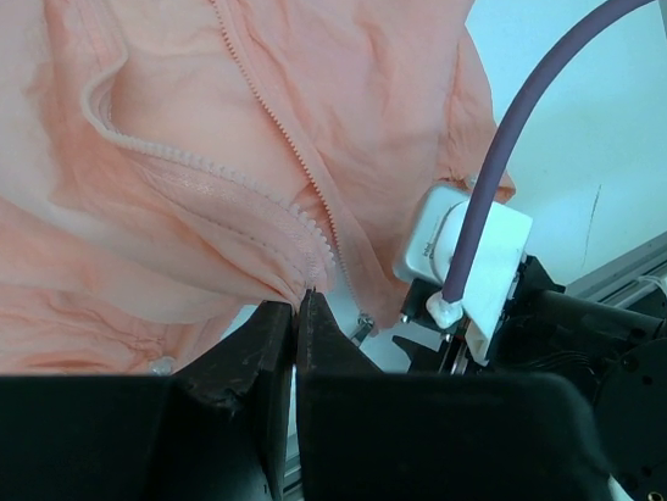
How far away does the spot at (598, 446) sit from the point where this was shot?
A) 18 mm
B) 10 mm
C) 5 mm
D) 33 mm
D)

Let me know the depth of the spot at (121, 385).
34 mm

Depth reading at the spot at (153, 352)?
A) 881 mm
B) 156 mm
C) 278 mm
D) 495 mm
C)

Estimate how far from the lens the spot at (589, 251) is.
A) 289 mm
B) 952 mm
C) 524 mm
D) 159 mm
C)

